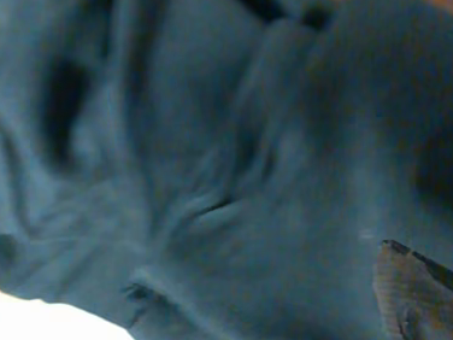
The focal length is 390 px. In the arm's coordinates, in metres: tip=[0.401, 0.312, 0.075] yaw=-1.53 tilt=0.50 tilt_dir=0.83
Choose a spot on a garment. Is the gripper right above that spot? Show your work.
Garment: pixel (182, 125)
Going straight down, the gripper lands at: (237, 211)
Offset right in the picture ≈ -0.020 m
Offset up in the picture ≈ 0.033 m
Picture right, in the arm's axes = (cos(yaw), sin(yaw)) = (cos(-1.53), sin(-1.53)) = (0.041, -0.999)
Picture up, in the arm's axes = (-sin(yaw), cos(yaw)) = (0.999, 0.041)
Move = offset right × picture right + offset up × picture up = -0.020 × (0.041, -0.999) + 0.033 × (0.999, 0.041) = (0.032, 0.021) m
Goal = tip + move = (0.401, 0.312) + (0.032, 0.021) = (0.433, 0.333) m
Length of the move = √(0.032² + 0.021²) = 0.038 m
Lined up (within 0.02 m)? 0.038 ≥ 0.02, so no
